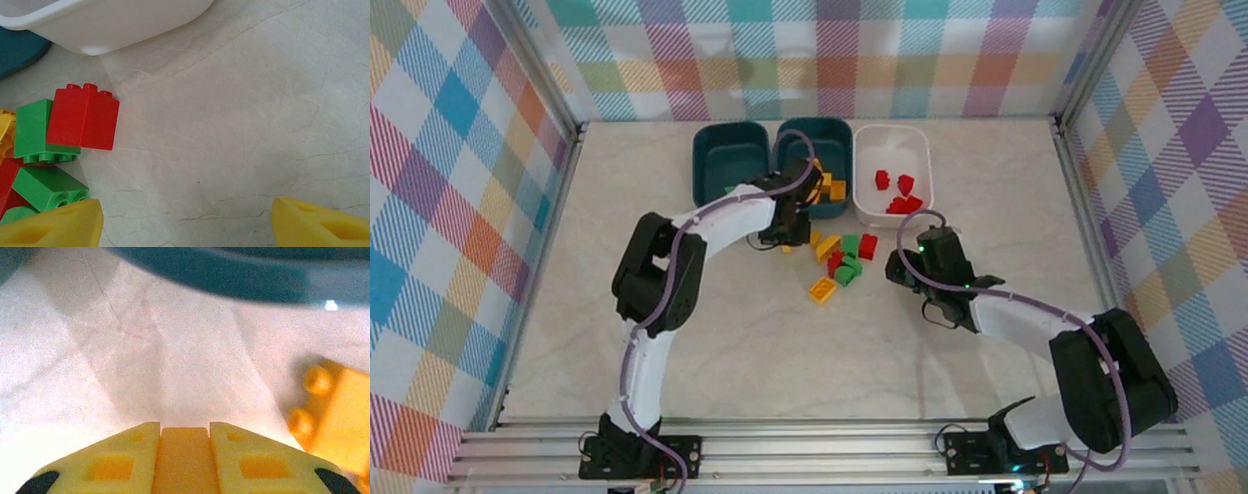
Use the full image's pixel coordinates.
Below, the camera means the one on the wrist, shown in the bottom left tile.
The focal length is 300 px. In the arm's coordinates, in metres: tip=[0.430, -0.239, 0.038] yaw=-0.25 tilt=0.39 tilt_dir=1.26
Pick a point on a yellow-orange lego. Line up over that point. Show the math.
Yellow-orange lego: at (186, 466)
Spot straight below the gripper: (185, 438)
Offset right in the picture ≈ 0.000 m
Offset up in the picture ≈ 0.005 m (measured in the arm's xy plane; from this camera angle, the point appears below the landing spot)
Picture right, in the arm's axes = (cos(yaw), sin(yaw)) = (cos(-0.25), sin(-0.25)) = (0.969, -0.247)
Picture up, in the arm's axes = (-sin(yaw), cos(yaw)) = (0.247, 0.969)
Move = offset right × picture right + offset up × picture up = 0.000 × (0.969, -0.247) + 0.005 × (0.247, 0.969) = (0.001, 0.005) m
Goal = tip + move = (0.430, -0.239) + (0.001, 0.005) = (0.431, -0.234) m
Distance to move = √(0.001² + 0.005²) = 0.005 m
Lined up to begin with (within 0.02 m)? 0.005 < 0.02, so yes
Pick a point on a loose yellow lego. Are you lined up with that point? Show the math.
Loose yellow lego: at (344, 413)
Spot straight below the gripper: (185, 438)
Offset right in the picture ≈ 0.050 m
Offset up in the picture ≈ 0.009 m
Picture right, in the arm's axes = (cos(yaw), sin(yaw)) = (cos(-0.25), sin(-0.25)) = (0.969, -0.247)
Picture up, in the arm's axes = (-sin(yaw), cos(yaw)) = (0.247, 0.969)
Move = offset right × picture right + offset up × picture up = 0.050 × (0.969, -0.247) + 0.009 × (0.247, 0.969) = (0.051, -0.004) m
Goal = tip + move = (0.430, -0.239) + (0.051, -0.004) = (0.481, -0.243) m
Distance to move = √(0.051² + (-0.004)²) = 0.051 m
Lined up (within 0.02 m)? 0.051 ≥ 0.02, so no
